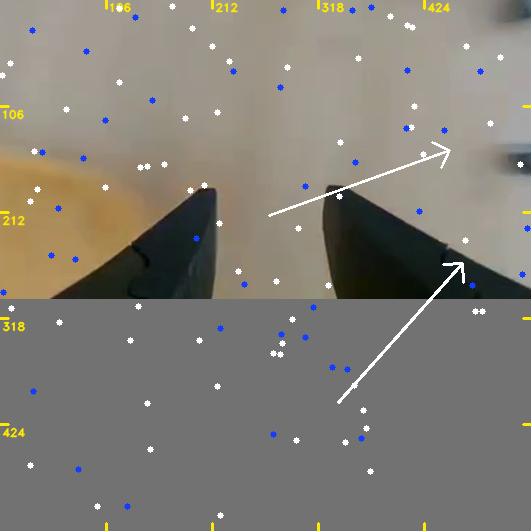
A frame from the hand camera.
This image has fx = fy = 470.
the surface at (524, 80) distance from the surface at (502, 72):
15 mm
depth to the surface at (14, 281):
232 mm
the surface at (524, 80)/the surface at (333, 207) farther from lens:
the surface at (524, 80)
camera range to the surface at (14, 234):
232 mm
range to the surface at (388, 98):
288 mm
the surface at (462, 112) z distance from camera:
300 mm
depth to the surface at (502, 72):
307 mm
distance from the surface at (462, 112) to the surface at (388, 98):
49 mm
